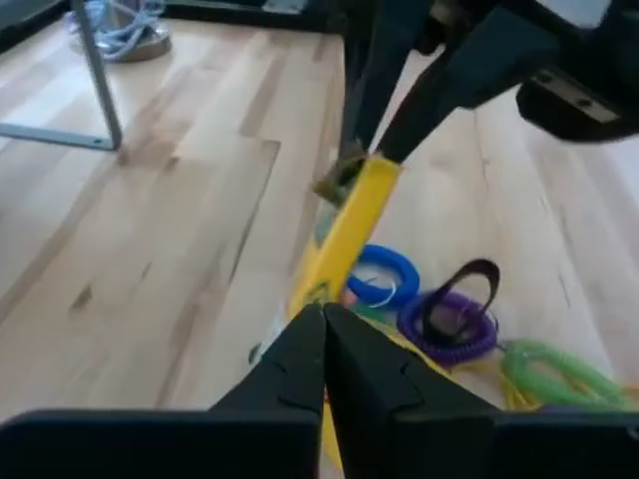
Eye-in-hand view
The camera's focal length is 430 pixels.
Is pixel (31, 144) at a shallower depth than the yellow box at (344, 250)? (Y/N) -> N
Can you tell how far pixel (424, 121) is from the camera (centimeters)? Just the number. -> 15.1
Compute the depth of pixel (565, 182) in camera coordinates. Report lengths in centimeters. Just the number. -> 37.4
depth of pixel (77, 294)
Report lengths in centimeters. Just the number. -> 25.1
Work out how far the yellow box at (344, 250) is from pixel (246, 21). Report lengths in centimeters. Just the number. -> 55.7
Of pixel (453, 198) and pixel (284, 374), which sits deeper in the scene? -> pixel (453, 198)
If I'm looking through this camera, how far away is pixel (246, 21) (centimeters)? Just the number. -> 59.5
